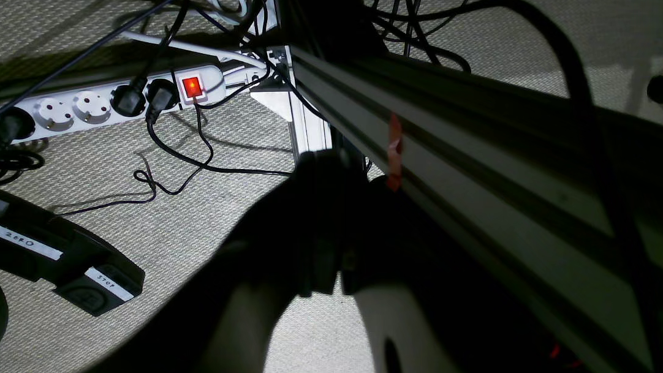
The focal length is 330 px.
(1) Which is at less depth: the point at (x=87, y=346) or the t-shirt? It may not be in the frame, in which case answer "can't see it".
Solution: can't see it
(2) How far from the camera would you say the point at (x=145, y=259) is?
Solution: Somewhere near 23.2 in.
